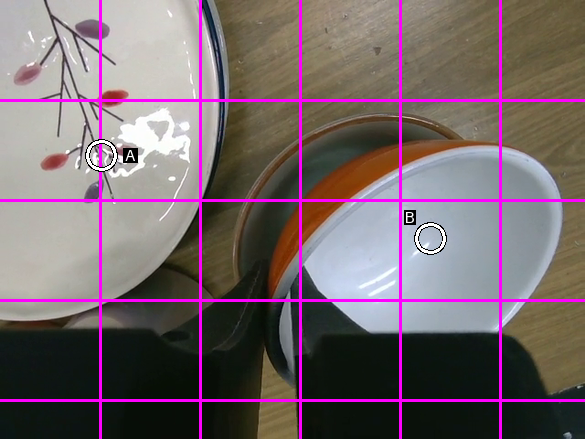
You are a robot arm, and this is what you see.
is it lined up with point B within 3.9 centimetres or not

no

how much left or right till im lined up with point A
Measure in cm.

left 7.9 centimetres

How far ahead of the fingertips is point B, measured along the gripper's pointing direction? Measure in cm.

1.9 centimetres

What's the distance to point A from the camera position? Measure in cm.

15.7 centimetres

